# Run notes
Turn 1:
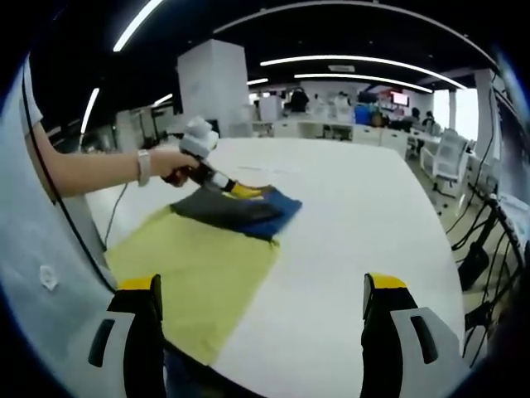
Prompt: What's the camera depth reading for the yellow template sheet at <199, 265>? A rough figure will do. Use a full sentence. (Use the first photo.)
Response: The z-distance from the camera to the yellow template sheet at <199, 265> is 28 cm.

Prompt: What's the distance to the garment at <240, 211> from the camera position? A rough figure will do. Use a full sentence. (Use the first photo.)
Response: The garment at <240, 211> appears at a camera distance of 42 cm.

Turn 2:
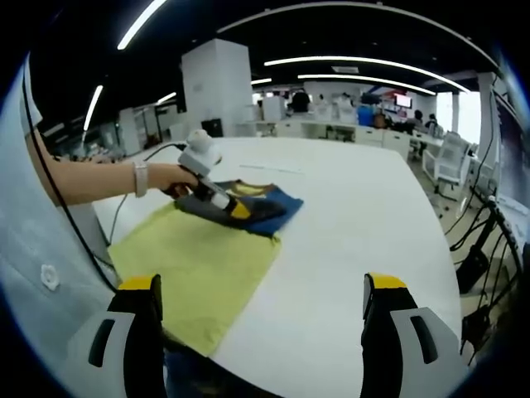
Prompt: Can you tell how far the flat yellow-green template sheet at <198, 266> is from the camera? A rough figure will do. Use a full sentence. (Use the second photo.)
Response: The scene depth at the flat yellow-green template sheet at <198, 266> is 28 cm.

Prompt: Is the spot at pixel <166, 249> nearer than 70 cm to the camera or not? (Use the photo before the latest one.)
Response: yes

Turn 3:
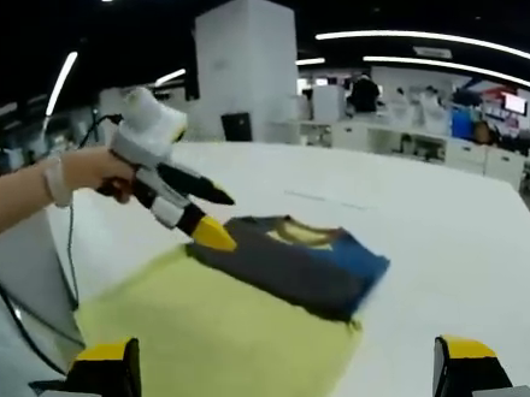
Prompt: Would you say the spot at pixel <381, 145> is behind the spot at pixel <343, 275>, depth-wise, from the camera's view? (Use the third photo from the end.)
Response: yes

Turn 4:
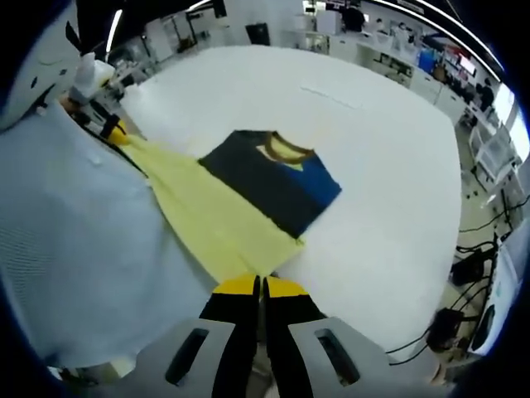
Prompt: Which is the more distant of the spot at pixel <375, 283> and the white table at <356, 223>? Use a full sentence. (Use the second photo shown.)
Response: Ranking the spot at pixel <375, 283> and the white table at <356, 223> by depth, the farther comes out as the white table at <356, 223>.

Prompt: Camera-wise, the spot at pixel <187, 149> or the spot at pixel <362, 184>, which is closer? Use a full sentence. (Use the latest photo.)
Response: Between the spot at pixel <187, 149> and the spot at pixel <362, 184>, the one that comes first in depth is the spot at pixel <362, 184>.

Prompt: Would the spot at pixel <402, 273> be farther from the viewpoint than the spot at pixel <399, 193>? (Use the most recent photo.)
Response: no

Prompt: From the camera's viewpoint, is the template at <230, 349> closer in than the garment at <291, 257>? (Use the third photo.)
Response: yes

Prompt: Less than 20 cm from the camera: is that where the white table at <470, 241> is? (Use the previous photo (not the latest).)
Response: no

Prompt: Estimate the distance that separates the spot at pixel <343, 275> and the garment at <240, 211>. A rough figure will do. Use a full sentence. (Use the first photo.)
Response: The 3D distance between the spot at pixel <343, 275> and the garment at <240, 211> comes to 27 cm.

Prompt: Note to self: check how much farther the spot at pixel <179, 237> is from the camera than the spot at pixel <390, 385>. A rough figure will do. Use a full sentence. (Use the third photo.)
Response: The depth gap between the spot at pixel <390, 385> and the farther spot at pixel <179, 237> is 34 cm.

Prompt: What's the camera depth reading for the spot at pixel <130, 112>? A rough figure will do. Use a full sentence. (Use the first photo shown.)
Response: The camera sees the spot at pixel <130, 112> at a depth of 425 cm.

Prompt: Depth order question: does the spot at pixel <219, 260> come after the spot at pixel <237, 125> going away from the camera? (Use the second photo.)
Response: no

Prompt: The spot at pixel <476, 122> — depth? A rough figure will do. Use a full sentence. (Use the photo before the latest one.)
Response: The spot at pixel <476, 122> sits 166 cm from the camera.

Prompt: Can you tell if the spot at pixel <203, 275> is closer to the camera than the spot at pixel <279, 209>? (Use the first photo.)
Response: yes

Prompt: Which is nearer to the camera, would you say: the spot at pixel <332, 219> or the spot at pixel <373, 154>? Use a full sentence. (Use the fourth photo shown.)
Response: In the depth comparison of the spot at pixel <332, 219> and the spot at pixel <373, 154>, the closer one is the spot at pixel <332, 219>.

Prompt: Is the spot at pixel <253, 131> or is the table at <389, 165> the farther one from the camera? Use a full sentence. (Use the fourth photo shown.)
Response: Comparing the spot at pixel <253, 131> with the table at <389, 165>, the object at greater depth is the spot at pixel <253, 131>.

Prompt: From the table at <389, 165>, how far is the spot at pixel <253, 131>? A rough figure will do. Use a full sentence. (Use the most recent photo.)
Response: The spot at pixel <253, 131> lies at a distance from the table at <389, 165> of about 39 cm.

